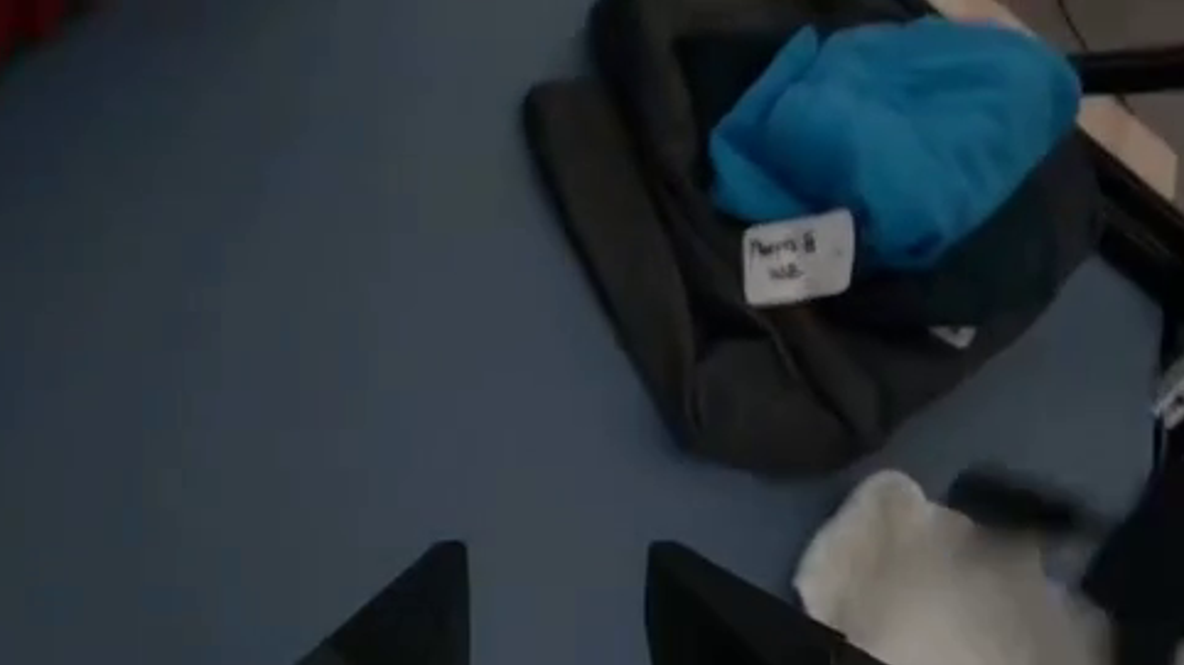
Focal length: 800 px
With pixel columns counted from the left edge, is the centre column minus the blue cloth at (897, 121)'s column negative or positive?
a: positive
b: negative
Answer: b: negative
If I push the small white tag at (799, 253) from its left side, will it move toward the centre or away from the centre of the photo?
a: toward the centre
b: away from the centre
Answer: b: away from the centre
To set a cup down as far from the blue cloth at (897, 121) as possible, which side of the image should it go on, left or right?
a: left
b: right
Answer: a: left
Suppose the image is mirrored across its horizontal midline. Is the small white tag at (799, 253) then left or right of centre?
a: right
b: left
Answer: a: right
